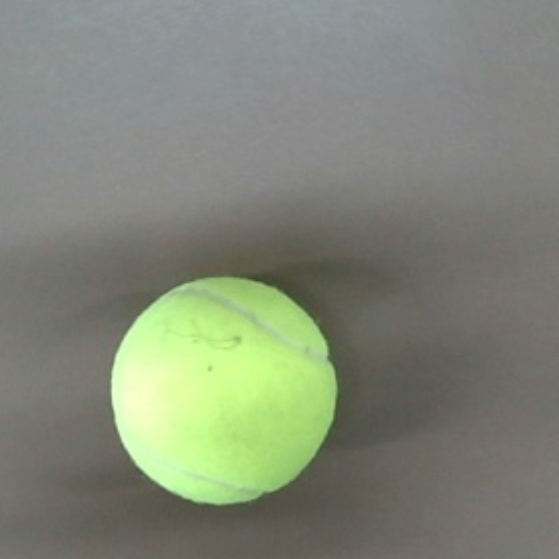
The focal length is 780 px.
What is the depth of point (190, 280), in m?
0.25
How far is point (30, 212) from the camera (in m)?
0.24
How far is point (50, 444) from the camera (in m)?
0.26
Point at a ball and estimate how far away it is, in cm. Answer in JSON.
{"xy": [226, 392], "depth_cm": 20.1}
